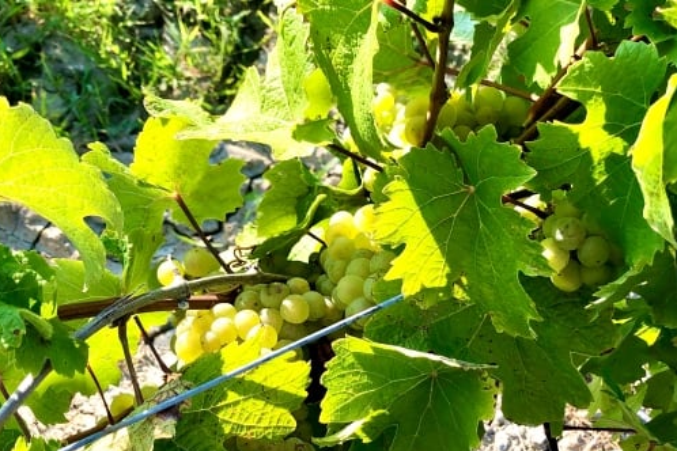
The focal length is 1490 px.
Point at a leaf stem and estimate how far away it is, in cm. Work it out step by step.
Pixel: (201, 234)
Opposite edges: (177, 193), (226, 272)
Apparent span = √((226 − 177)² + (272 − 193)²) = 93 px
Physical span ≈ 7.8 cm
Distance from the camera = focal length × physical span / apparent span = 1490 × 7.8 / 93 = 125.0 cm
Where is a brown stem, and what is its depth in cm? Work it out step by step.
Pixel: (129, 362)
Opposite edges: (120, 319), (140, 404)
Apparent span = √((140 − 120)² + (404 − 319)²) = 87 px
Physical span ≈ 6.9 cm
Distance from the camera = focal length × physical span / apparent span = 1490 × 6.9 / 87 = 118.2 cm
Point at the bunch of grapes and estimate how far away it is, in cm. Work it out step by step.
Pixel: (450, 114)
Opposite edges: (374, 117), (526, 112)
Apparent span = √((526 − 374)² + (117 − 112)²) = 152 px
Physical span ≈ 12.5 cm
Distance from the camera = focal length × physical span / apparent span = 1490 × 12.5 / 152 = 122.5 cm
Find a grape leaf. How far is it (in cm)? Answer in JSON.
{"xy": [16, 177], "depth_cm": 104.1}
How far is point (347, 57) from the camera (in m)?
1.11
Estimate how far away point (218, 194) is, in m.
1.33
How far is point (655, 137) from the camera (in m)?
0.96
